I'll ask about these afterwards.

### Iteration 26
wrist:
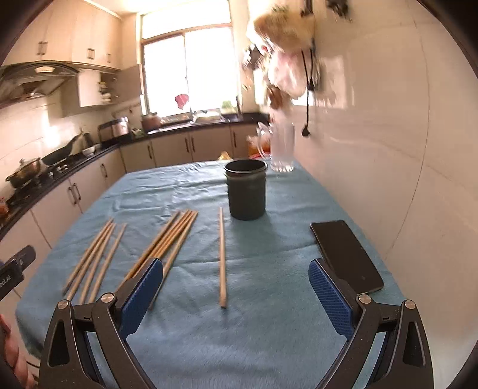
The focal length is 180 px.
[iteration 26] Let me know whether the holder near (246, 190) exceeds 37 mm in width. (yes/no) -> yes

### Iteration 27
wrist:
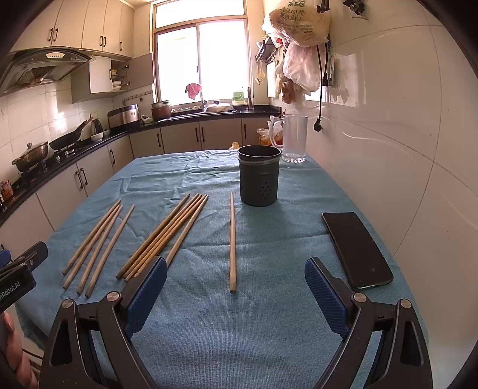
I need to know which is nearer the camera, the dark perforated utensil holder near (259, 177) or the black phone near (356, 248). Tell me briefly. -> The black phone is in front.
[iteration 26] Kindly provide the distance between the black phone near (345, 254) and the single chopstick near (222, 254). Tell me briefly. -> Best guess: 193 mm.
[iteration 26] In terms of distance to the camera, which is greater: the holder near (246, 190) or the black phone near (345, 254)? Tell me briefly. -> That's the holder.
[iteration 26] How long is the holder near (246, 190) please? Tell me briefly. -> Roughly 125 mm at its longest.
